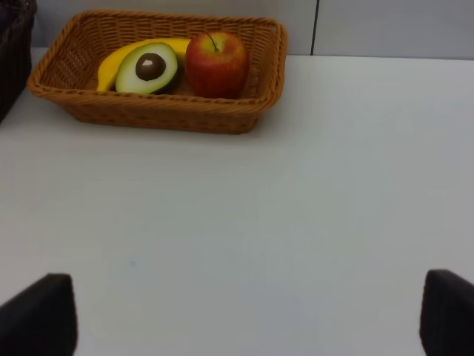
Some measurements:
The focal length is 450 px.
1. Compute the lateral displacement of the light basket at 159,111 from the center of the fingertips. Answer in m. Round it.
left 0.08
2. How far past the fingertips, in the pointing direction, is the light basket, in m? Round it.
0.43
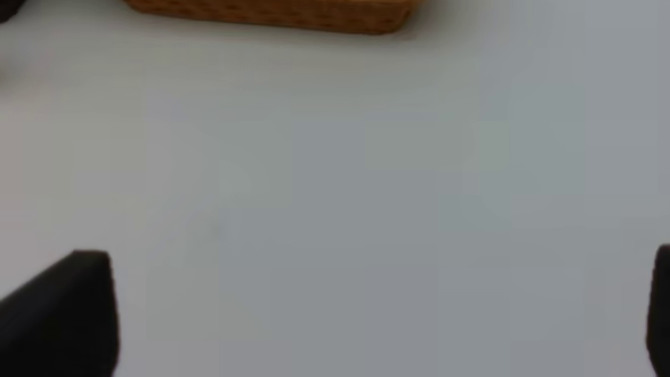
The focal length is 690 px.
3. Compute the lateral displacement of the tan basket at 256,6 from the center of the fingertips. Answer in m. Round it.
left 0.08
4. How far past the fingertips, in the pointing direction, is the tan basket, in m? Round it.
0.43
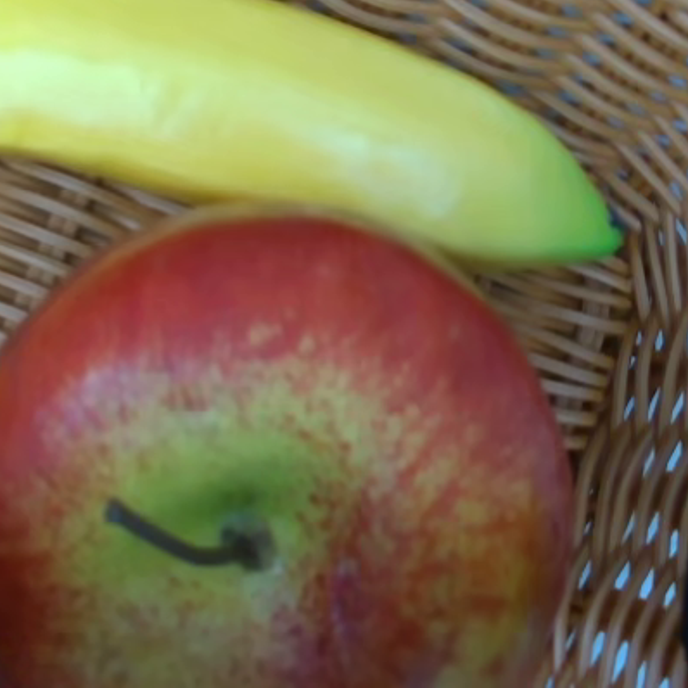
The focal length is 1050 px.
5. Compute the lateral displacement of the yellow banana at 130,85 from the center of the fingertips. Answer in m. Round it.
left 0.02
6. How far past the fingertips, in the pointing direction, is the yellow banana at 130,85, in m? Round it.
0.05
